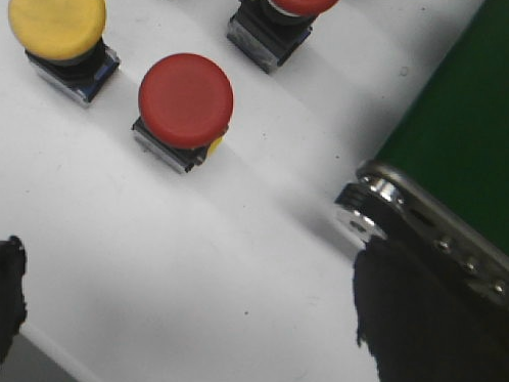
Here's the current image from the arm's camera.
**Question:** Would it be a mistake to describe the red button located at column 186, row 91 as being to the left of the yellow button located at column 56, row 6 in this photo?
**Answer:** yes

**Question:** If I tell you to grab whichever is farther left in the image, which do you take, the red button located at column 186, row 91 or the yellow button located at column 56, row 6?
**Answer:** the yellow button

